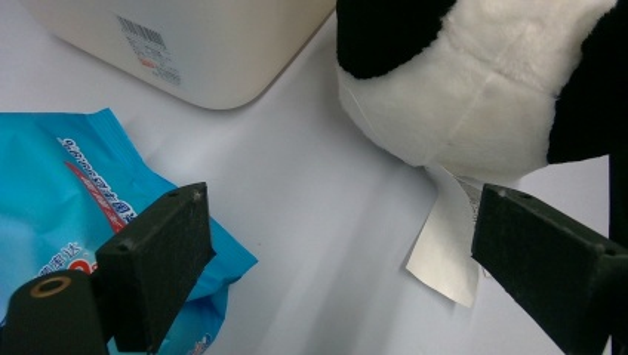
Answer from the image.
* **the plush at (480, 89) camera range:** 124mm
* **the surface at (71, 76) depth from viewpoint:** 204mm
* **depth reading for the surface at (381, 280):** 162mm
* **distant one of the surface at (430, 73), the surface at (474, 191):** The surface at (474, 191)
